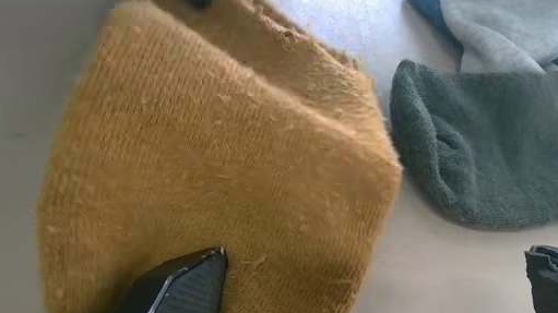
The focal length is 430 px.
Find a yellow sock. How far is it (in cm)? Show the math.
Location: (212, 165)
Edges: (39, 246), (392, 205)
Apparent size = √((392 − 39)² + (246 − 205)²) = 355 px
Physical size ≈ 7.3 cm
Distance = focal length × physical size ÷ apparent size = 430 × 7.3 ÷ 355 = 8.8 cm
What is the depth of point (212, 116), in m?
0.094
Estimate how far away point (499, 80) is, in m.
0.190
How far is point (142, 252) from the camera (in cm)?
8.9
